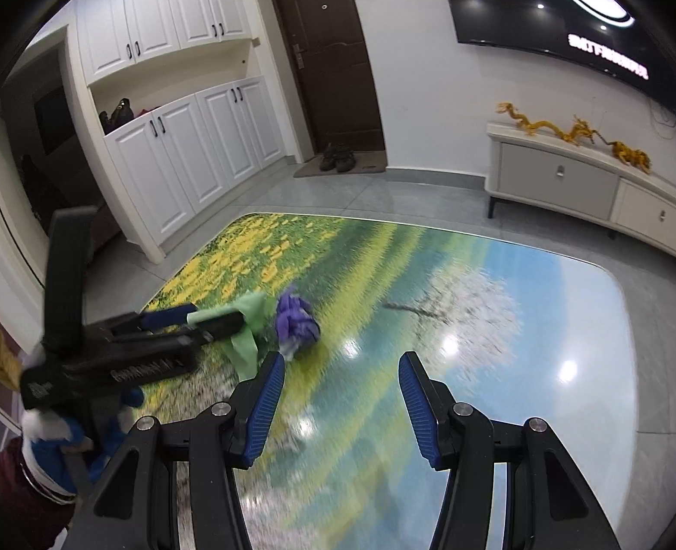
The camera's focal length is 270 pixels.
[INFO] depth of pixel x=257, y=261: 13.0 in.
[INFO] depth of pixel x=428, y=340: 7.6 in.
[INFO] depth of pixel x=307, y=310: 9.5 in.
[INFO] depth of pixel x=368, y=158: 75.3 in.
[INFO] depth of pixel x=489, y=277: 8.8 in.
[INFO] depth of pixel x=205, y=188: 66.0 in.
